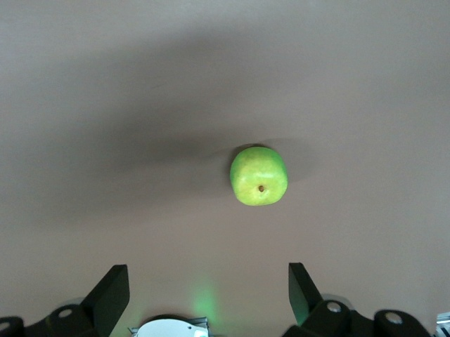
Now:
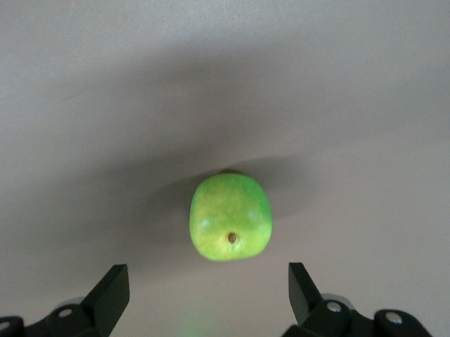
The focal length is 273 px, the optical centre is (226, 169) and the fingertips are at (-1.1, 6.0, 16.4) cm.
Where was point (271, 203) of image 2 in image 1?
[285, 171]
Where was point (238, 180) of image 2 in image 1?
[267, 150]
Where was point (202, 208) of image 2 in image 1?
[245, 167]
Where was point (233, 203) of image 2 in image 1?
[265, 165]
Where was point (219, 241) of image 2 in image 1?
[253, 190]
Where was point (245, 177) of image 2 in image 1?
[271, 149]
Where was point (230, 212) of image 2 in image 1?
[263, 170]
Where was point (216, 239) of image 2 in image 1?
[252, 188]
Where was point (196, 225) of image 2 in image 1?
[240, 178]
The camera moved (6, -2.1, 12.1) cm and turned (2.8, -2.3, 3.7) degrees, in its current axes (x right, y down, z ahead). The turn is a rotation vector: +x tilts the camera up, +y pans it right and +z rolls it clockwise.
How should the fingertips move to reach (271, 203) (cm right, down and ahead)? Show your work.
Same point in image 1: (285, 171)
Lens distortion: small
Without the rotation = (285, 171) rotated by (-2.8, 2.3, -3.7) degrees = (297, 180)
Shift in x = 297 - 271 = 26 px
Pixels from centre = 297 - 226 = 71 px
Depth = (focal length * move right - pixels from centre * move ahead) / shift = (273 * 6 - 71 * 12.1) / 26 = (1638 - 859.1) / 26 = 778.9 / 26 = 30.0 cm
Right of the camera = (x - centre x) * depth / focal length = (271 - 226) * 30.0 / 273 = 4.9 cm
Down from the camera = (y - centre y) * depth / focal length = (203 - 169) * 30.0 / 273 = 3.7 cm
Offset = (right, down, depth) - fingertips = (4.9, 3.7, 30.0) - (-1.1, 6.0, 16.4) = (6.0, -2.3, 13.6) cm
Is that point where the fingertips would close? no
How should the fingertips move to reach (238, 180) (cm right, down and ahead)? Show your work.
Same point in image 1: (267, 150)
Lens distortion: small
Without the rotation = (267, 150) rotated by (-2.8, 2.3, -3.7) degrees = (277, 160)
Shift in x = 277 - 238 = 39 px
Pixels from centre = 277 - 226 = 51 px
Depth = (focal length * move right - pixels from centre * move ahead) / shift = (273 * 6 - 51 * 12.1) / 39 = (1638 - 617.1) / 39 = 1020.9 / 39 = 26.2 cm
Right of the camera = (x - centre x) * depth / focal length = (238 - 226) * 26.2 / 273 = 1.2 cm
Down from the camera = (y - centre y) * depth / focal length = (180 - 169) * 26.2 / 273 = 1.1 cm
Offset = (right, down, depth) - fingertips = (1.2, 1.1, 26.2) - (-1.1, 6.0, 16.4) = (2.3, -4.9, 9.8) cm
Is that point where the fingertips would close? no
